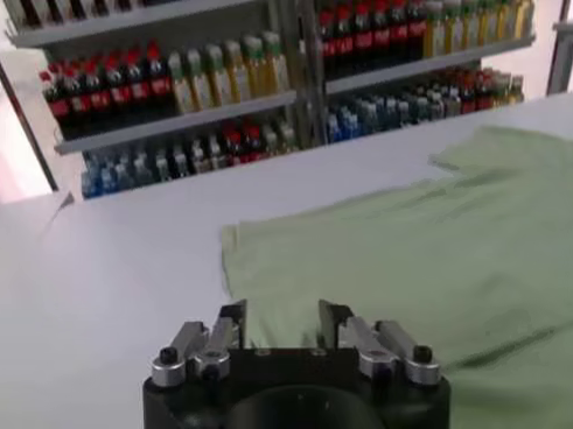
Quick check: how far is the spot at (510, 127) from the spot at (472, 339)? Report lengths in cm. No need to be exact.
Roughly 48 centimeters.
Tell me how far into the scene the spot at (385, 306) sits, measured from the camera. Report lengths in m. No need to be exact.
Roughly 0.35 meters.
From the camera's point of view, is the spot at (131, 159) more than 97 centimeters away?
Yes.
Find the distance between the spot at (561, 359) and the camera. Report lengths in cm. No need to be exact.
Roughly 28 centimeters.
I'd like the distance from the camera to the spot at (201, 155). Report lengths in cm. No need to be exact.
Roughly 146 centimeters.
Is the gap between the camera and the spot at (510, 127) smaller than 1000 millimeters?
Yes.
